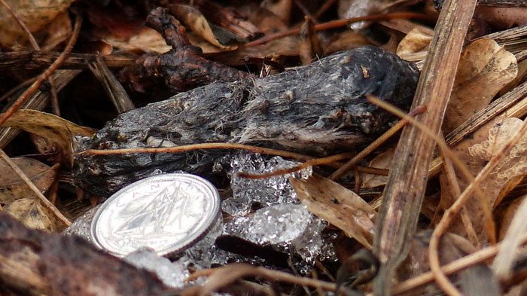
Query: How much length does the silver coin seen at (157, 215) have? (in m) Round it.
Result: 0.02
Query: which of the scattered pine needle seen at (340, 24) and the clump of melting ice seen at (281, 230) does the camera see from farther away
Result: scattered pine needle
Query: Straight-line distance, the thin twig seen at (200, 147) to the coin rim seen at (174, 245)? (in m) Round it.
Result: 0.02
